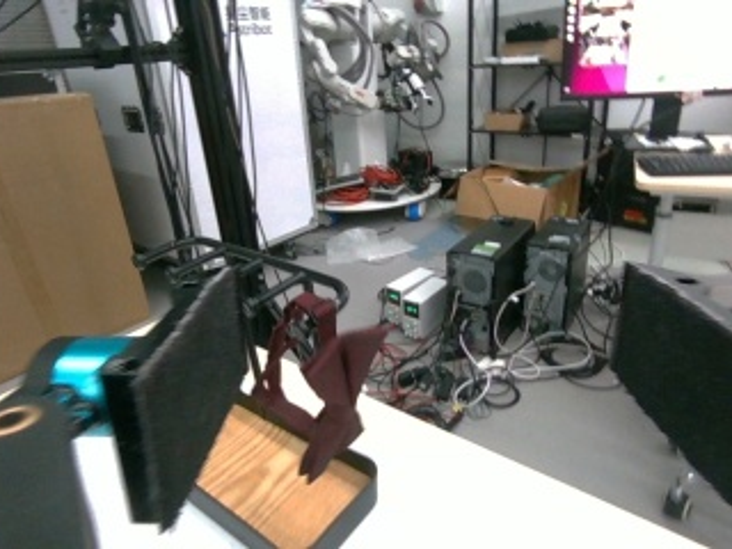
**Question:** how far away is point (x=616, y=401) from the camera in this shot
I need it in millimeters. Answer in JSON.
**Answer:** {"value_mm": 1416}

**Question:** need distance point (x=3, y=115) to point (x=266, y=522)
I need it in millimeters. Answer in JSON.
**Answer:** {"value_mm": 1715}

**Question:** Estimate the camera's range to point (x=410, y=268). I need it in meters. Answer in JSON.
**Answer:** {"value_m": 2.396}

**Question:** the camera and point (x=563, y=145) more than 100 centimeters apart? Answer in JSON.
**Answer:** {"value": true}

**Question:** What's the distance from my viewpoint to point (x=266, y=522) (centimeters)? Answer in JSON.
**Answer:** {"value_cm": 37.4}

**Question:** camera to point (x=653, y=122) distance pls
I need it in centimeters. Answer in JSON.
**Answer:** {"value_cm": 147.9}

